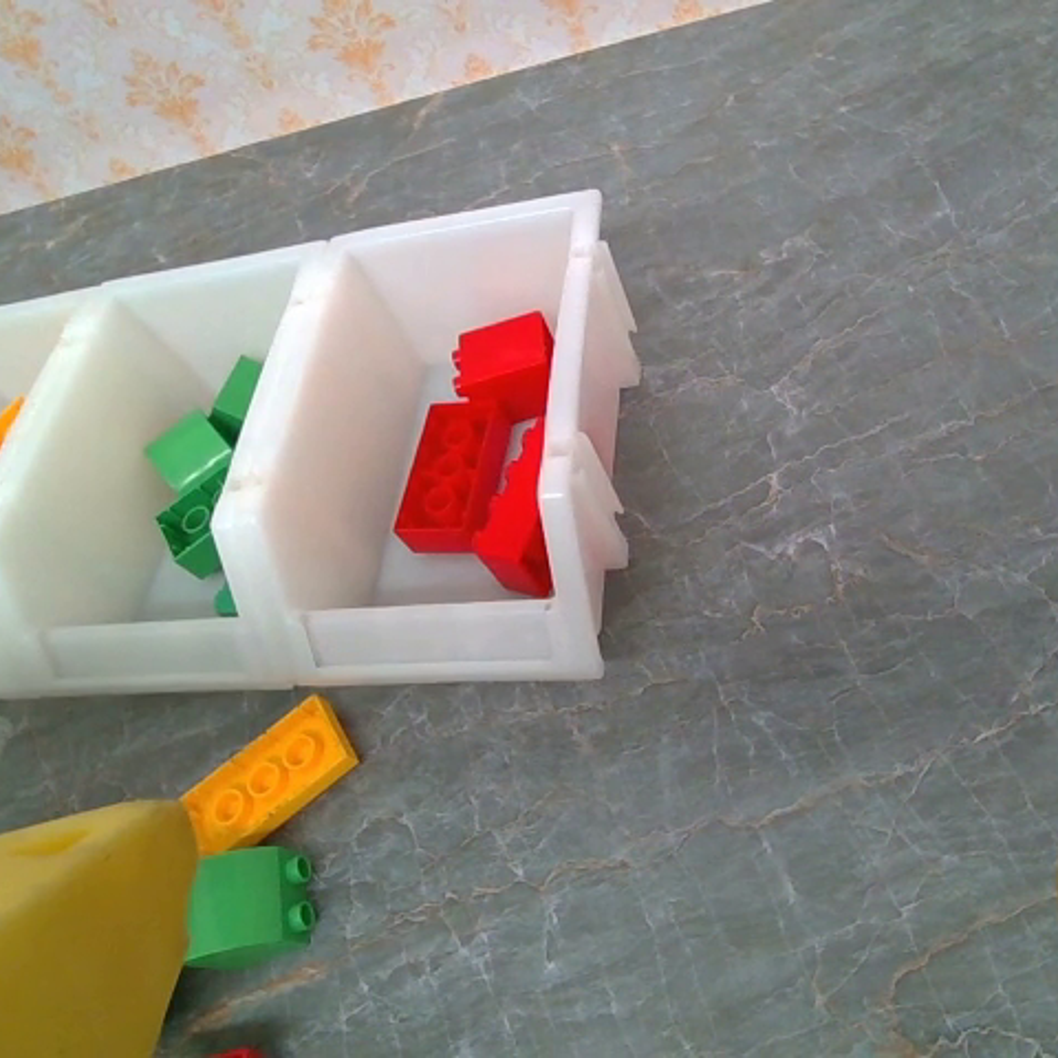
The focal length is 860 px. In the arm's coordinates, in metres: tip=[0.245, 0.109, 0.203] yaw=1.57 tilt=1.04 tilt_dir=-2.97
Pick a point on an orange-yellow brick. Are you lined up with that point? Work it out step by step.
Orange-yellow brick: pixel (294, 761)
Where the gripper would land if lowered vertically: (825, 980)
Gap right in the picture ≈ -0.183 m
Gap up in the picture ≈ 0.076 m
Picture right, in the arm's axes = (cos(yaw), sin(yaw)) = (cos(1.57), sin(1.57)) = (0.001, 1.000)
Picture up, in the arm's axes = (-sin(yaw), cos(yaw)) = (-1.000, 0.001)
Move = gap right * picture right + gap up * picture up = -0.183 * (0.001, 1.000) + 0.076 * (-1.000, 0.001) = (-0.076, -0.183) m
New position = tip + move = (0.245, 0.109) + (-0.076, -0.183) = (0.169, -0.074) m
Length of the move = sqrt((-0.076)^2 + (-0.183)^2) = 0.198 m
Lined up (within 0.02 m)? 0.198 >= 0.02, so no
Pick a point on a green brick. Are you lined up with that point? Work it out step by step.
Green brick: pixel (190, 450)
Where the gripper would land if lowered vertically: (825, 980)
Gap right in the picture ≈ -0.254 m
Gap up in the picture ≈ 0.218 m
Picture right, in the arm's axes = (cos(yaw), sin(yaw)) = (cos(1.57), sin(1.57)) = (0.001, 1.000)
Picture up, in the arm's axes = (-sin(yaw), cos(yaw)) = (-1.000, 0.001)
Move = gap right * picture right + gap up * picture up = -0.254 * (0.001, 1.000) + 0.218 * (-1.000, 0.001) = (-0.218, -0.254) m
New position = tip + move = (0.245, 0.109) + (-0.218, -0.254) = (0.027, -0.145) m
Length of the move = sqrt((-0.218)^2 + (-0.254)^2) = 0.335 m
Lined up (within 0.02 m)? 0.335 >= 0.02, so no
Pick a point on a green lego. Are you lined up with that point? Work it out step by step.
Green lego: pixel (250, 909)
Where the gripper would land if lowered vertically: (825, 980)
Gap right in the picture ≈ -0.182 m
Gap up in the picture ≈ 0.024 m
Picture right, in the arm's axes = (cos(yaw), sin(yaw)) = (cos(1.57), sin(1.57)) = (0.001, 1.000)
Picture up, in the arm's axes = (-sin(yaw), cos(yaw)) = (-1.000, 0.001)
Move = gap right * picture right + gap up * picture up = -0.182 * (0.001, 1.000) + 0.024 * (-1.000, 0.001) = (-0.024, -0.182) m
New position = tip + move = (0.245, 0.109) + (-0.024, -0.182) = (0.221, -0.073) m
Length of the move = sqrt((-0.024)^2 + (-0.182)^2) = 0.184 m
Lined up (within 0.02 m)? 0.184 >= 0.02, so no
